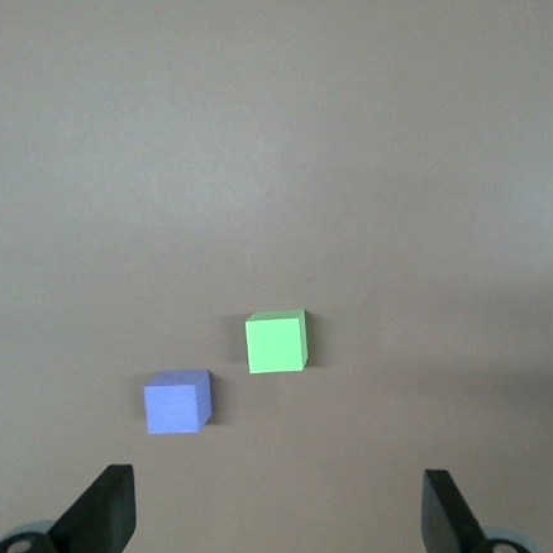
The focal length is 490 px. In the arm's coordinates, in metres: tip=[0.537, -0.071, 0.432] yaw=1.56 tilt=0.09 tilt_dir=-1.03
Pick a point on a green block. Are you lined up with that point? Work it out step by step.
Green block: at (276, 334)
Where the gripper would land: (329, 312)
Offset right in the image ≈ -0.057 m
Offset up in the image ≈ -0.017 m
Image right, in the arm's axes = (cos(yaw), sin(yaw)) = (cos(1.56), sin(1.56)) = (0.011, 1.000)
Image up, in the arm's axes = (-sin(yaw), cos(yaw)) = (-1.000, 0.011)
Move = offset right × image right + offset up × image up = -0.057 × (0.011, 1.000) + (-0.017) × (-1.000, 0.011) = (0.016, -0.057) m
New position = tip + move = (0.537, -0.071) + (0.016, -0.057) = (0.553, -0.128) m
Distance to move = √(0.016² + (-0.057)²) = 0.059 m
Lined up (within 0.02 m)? 0.059 ≥ 0.02, so no
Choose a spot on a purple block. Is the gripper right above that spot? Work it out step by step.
Purple block: at (177, 395)
Where the gripper would land: (329, 312)
Offset right in the image ≈ -0.175 m
Offset up in the image ≈ -0.089 m
Image right, in the arm's axes = (cos(yaw), sin(yaw)) = (cos(1.56), sin(1.56)) = (0.011, 1.000)
Image up, in the arm's axes = (-sin(yaw), cos(yaw)) = (-1.000, 0.011)
Move = offset right × image right + offset up × image up = -0.175 × (0.011, 1.000) + (-0.089) × (-1.000, 0.011) = (0.087, -0.176) m
New position = tip + move = (0.537, -0.071) + (0.087, -0.176) = (0.624, -0.247) m
Distance to move = √(0.087² + (-0.176)²) = 0.196 m
Lined up (within 0.02 m)? 0.196 ≥ 0.02, so no
